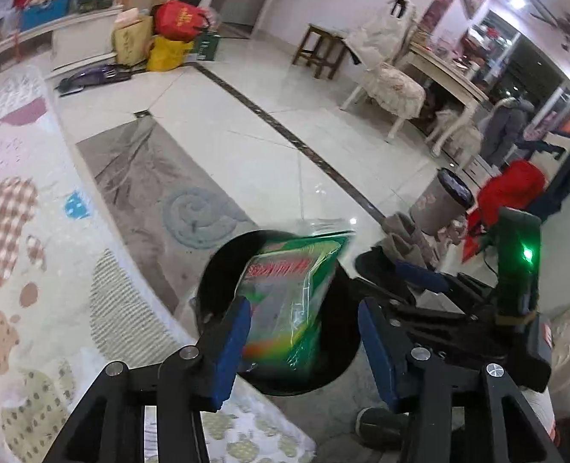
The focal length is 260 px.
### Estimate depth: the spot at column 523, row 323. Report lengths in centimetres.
Approximately 10.0 centimetres.

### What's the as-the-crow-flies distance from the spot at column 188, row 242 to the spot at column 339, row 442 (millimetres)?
Approximately 721 millimetres.

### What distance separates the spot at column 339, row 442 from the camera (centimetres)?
Approximately 53.1 centimetres.

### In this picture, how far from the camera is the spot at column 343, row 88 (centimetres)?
Approximately 224.9 centimetres.

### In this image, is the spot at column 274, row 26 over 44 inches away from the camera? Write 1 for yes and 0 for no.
1

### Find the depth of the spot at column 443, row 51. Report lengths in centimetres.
Approximately 162.1 centimetres.

